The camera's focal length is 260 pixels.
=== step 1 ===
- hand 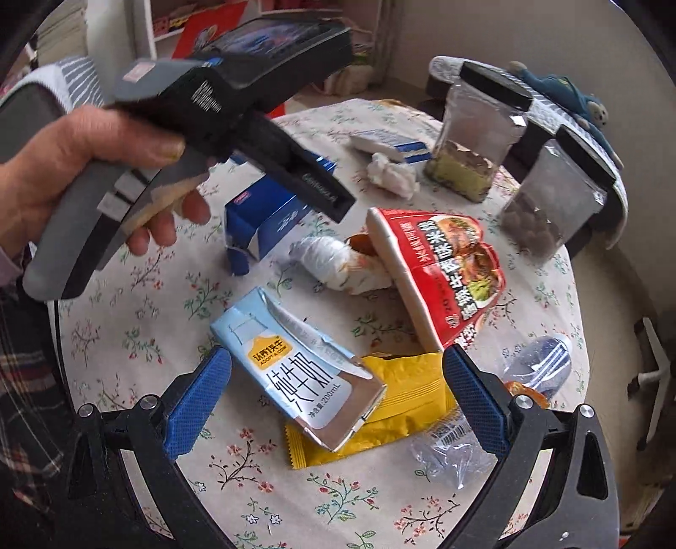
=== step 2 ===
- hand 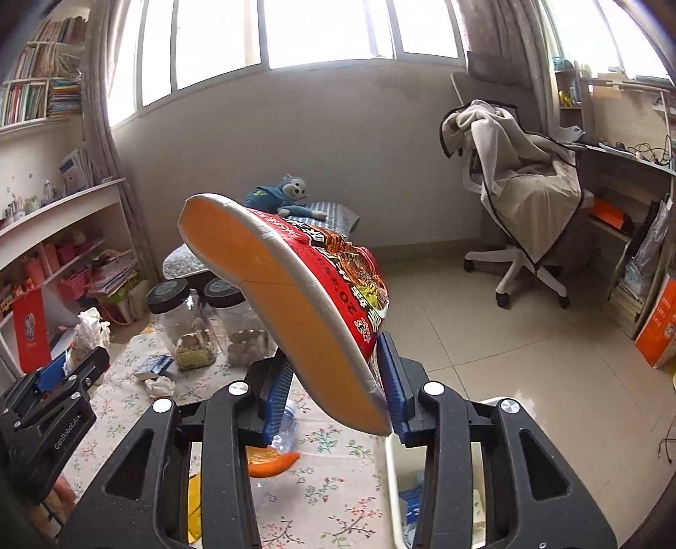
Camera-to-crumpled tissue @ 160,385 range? The scene depth at the crumpled tissue @ 160,385 is 358 millimetres.
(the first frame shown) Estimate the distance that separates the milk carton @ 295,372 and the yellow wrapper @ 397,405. The yellow wrapper @ 397,405 lies at a distance from the milk carton @ 295,372 of about 73 millimetres.
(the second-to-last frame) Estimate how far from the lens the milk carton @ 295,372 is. From the lens, the milk carton @ 295,372 is about 156 millimetres away.
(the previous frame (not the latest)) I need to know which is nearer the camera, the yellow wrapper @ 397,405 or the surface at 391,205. Of the yellow wrapper @ 397,405 and the surface at 391,205, the one in front from the camera's view is the yellow wrapper @ 397,405.
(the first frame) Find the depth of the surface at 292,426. In camera coordinates, the surface at 292,426 has a depth of 158 millimetres.
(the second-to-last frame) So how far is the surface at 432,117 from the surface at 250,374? Taking depth into account, the surface at 432,117 and the surface at 250,374 are 480 millimetres apart.
